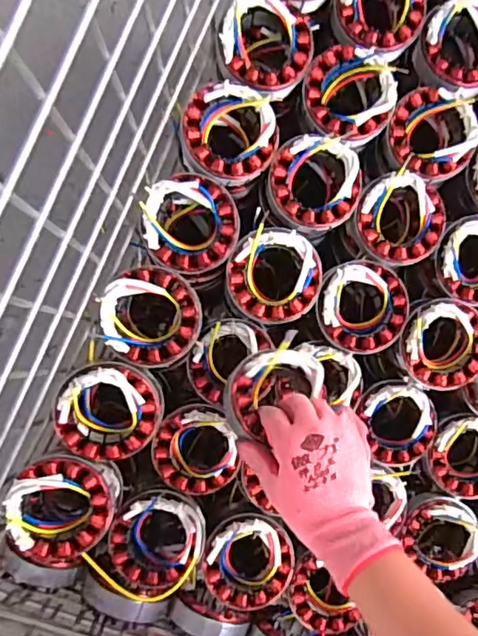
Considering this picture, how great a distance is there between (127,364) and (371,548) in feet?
0.832

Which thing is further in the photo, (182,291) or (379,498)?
(379,498)

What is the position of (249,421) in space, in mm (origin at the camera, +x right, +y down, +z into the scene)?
(12, 87, 459)

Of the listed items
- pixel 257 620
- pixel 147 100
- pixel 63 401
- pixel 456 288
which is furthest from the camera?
pixel 257 620

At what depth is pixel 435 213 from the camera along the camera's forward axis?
1.705 feet

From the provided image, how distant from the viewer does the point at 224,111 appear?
0.522 metres

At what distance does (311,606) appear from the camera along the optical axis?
0.538 meters

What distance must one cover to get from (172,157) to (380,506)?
0.415m

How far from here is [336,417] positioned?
431 mm

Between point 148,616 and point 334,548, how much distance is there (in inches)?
10.06

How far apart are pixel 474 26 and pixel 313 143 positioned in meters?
0.210

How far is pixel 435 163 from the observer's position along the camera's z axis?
1.736ft

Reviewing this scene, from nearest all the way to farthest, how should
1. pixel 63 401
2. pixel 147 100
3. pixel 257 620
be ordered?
pixel 147 100 < pixel 63 401 < pixel 257 620

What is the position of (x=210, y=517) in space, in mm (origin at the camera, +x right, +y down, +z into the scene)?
(-26, 215, 593)

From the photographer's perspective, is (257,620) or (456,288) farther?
(257,620)

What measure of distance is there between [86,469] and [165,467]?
8.3 centimetres

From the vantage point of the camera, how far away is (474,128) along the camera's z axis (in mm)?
515

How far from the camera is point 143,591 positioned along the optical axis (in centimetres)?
53.8

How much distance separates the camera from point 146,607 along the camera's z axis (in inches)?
21.29

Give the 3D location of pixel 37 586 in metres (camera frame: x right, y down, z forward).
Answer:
(-0.193, 0.264, 0.555)

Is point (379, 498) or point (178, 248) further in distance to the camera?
point (379, 498)

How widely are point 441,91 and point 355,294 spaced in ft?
0.708

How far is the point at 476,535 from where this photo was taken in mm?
533
